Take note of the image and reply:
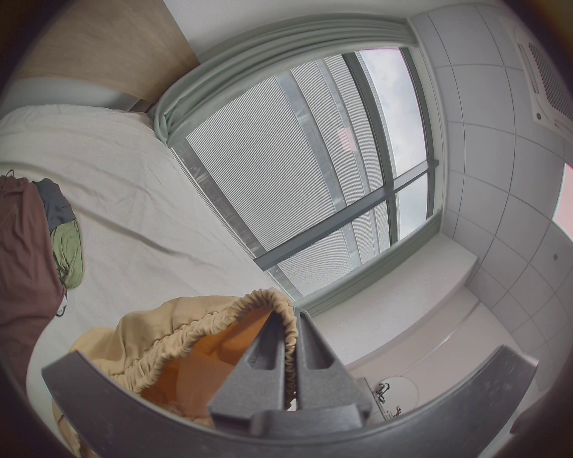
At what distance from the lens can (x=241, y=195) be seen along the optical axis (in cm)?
125.0

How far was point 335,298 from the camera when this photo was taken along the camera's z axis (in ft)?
6.13

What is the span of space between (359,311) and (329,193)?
5.103 ft

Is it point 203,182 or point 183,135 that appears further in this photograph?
point 203,182

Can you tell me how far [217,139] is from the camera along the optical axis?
38.81 inches

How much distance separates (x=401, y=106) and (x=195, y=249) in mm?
2218

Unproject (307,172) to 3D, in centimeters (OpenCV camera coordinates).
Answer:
(19.1, -49.6, 128.9)

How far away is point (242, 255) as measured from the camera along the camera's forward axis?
4.094 ft

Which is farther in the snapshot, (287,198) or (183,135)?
(287,198)

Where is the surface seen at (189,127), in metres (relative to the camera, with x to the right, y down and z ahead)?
(-0.641, -0.683, 0.821)

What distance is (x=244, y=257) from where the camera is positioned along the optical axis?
1.26 metres

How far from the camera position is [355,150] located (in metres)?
1.28

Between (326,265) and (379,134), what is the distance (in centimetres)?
151.1

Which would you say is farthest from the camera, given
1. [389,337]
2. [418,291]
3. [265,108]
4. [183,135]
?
[418,291]

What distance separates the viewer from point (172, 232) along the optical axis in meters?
0.59

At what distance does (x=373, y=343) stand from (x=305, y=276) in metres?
1.18

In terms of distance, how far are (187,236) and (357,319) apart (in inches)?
81.05

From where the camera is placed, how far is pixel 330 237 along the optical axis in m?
1.56

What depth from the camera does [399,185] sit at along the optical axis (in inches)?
56.97

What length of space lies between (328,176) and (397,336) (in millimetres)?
1971

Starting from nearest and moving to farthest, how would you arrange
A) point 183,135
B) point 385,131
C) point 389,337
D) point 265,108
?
point 183,135, point 265,108, point 385,131, point 389,337

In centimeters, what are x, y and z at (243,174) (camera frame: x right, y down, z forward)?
(-33.7, -43.4, 117.1)

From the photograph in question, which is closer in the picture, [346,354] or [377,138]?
[377,138]
